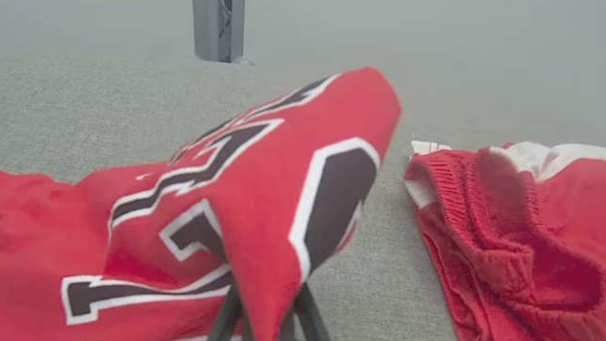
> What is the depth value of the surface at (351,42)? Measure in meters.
Roughly 0.710 m.
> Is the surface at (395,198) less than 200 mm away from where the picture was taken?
No.
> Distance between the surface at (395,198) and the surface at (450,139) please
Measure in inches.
Roughly 3.7 in.
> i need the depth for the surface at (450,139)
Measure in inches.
Roughly 13.9 in.
